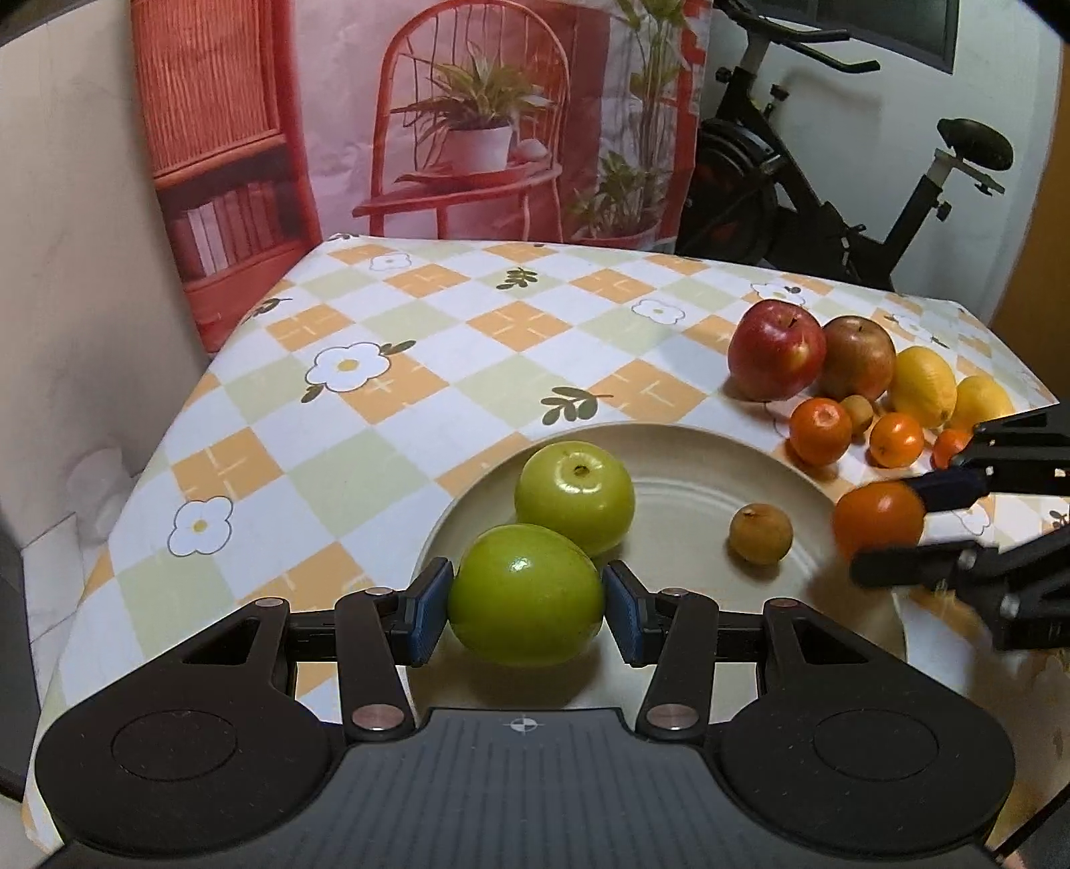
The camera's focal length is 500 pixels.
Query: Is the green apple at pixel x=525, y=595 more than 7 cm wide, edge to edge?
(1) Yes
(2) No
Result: (2) No
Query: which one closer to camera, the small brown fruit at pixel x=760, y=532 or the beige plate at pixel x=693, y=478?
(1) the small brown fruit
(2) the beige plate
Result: (1) the small brown fruit
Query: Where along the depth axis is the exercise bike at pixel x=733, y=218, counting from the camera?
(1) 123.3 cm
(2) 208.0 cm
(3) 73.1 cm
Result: (1) 123.3 cm
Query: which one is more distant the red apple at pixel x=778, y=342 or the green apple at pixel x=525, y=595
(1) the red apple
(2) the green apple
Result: (1) the red apple
